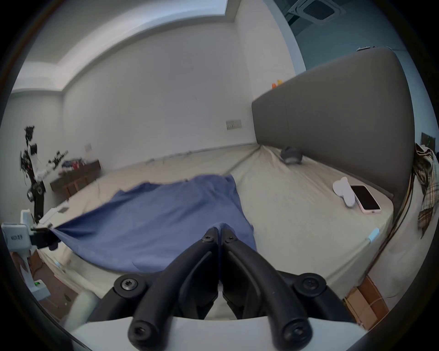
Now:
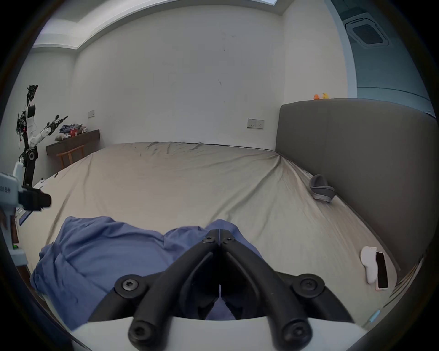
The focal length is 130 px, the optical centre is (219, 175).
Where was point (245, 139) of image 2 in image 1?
[227, 139]
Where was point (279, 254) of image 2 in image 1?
[249, 197]
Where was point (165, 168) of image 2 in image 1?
[163, 172]
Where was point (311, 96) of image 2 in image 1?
[270, 86]
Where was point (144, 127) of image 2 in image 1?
[138, 149]
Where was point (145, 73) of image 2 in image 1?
[130, 102]
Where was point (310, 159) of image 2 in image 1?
[281, 138]
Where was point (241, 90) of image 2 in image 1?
[214, 98]
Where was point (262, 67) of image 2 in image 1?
[227, 74]
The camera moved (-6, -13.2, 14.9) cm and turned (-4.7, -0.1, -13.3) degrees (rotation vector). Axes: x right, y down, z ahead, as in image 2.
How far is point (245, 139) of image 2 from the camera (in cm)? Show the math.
In image 1: (227, 139)
Lens distortion: small
Corrected for the turn = (227, 139) rotated by (4.7, 0.1, 13.3) degrees = (237, 130)
Shift in y = 130 − 139 = -9 px, too small to triangulate
Estimated depth ≈ 129.8 cm
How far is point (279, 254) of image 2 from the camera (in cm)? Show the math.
In image 1: (249, 197)
Lens distortion: too large to triangulate
Estimated depth ≈ 25.0 cm
